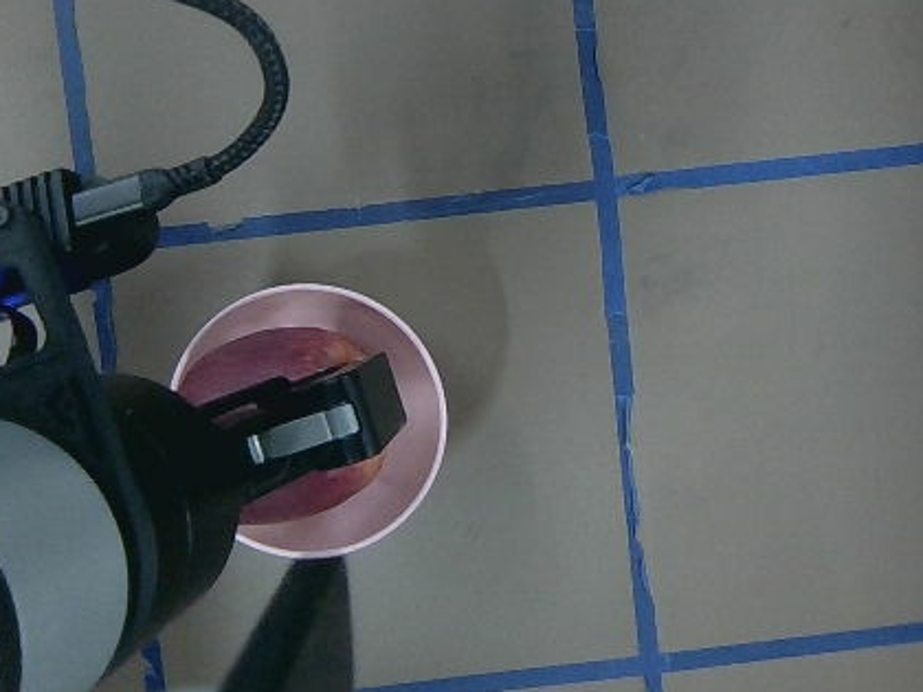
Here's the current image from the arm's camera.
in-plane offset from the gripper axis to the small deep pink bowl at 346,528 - left: 12 cm, down: 12 cm
